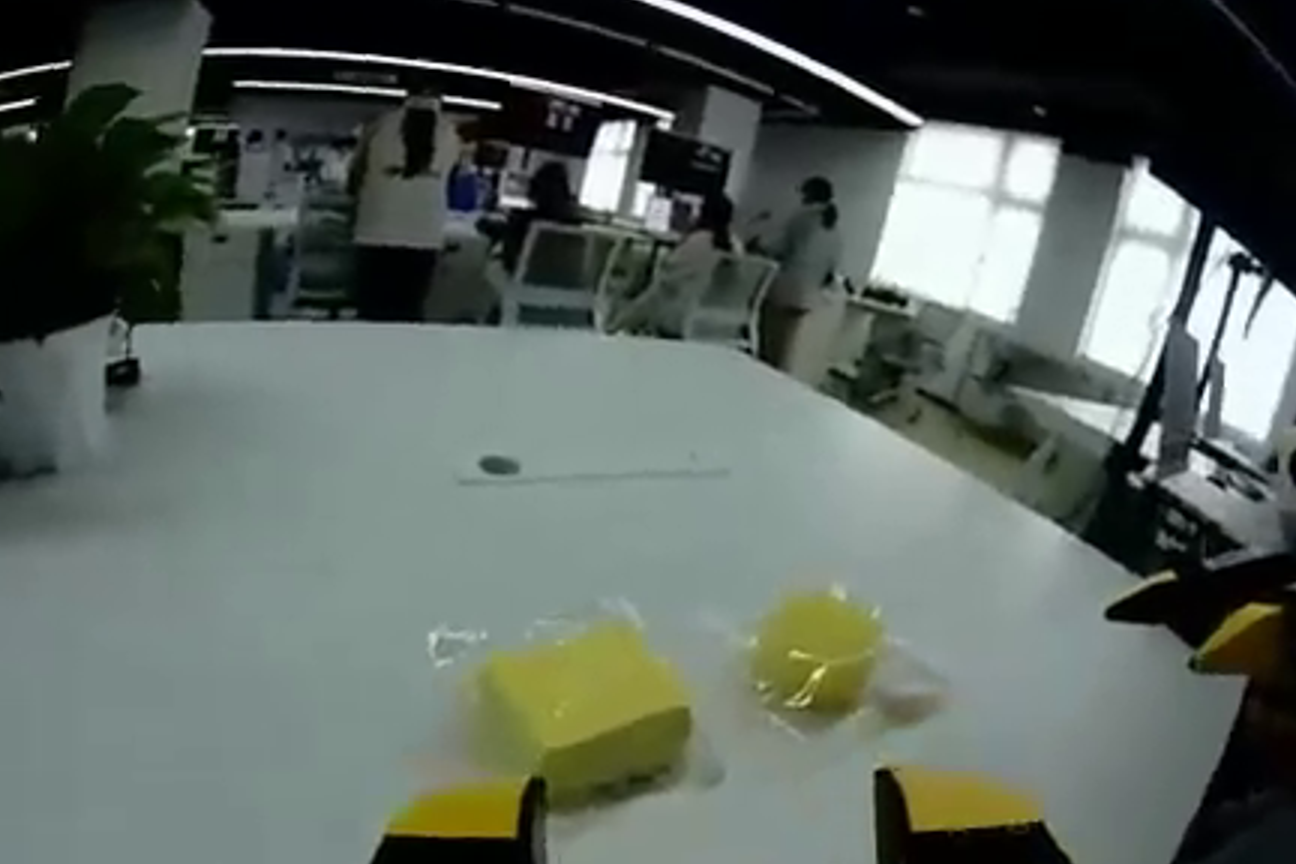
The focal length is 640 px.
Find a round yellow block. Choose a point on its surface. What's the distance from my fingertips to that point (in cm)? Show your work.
Where the fingertips would meet: pixel (700, 730), depth ≈ 12.4 cm
Round yellow block: pixel (817, 646), depth ≈ 37.8 cm
Forward = object depth − fingertip depth = 37.8 − 12.4 = 25.4 cm
Right of the fingertips ≈ 6.6 cm
Down from the fingertips ≈ 4.8 cm
Distance = √(forward² + right² + down²) = √(25.4² + 6.6² + 4.8²) = 26.7 cm
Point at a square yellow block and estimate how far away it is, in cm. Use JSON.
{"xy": [583, 703], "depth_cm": 28.2}
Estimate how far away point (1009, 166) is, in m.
4.666
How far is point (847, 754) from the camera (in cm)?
34.5
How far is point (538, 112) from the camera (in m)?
2.972
